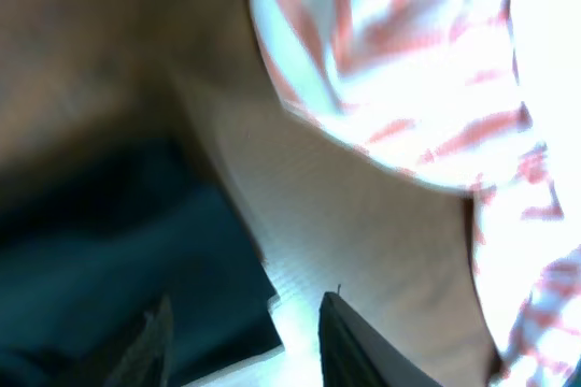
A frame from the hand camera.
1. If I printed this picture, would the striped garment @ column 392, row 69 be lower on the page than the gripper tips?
No.
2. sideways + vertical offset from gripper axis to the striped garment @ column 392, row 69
Go 52 millimeters to the right and 59 millimeters up.
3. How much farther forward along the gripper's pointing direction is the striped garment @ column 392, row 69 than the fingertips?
60 millimeters ahead.
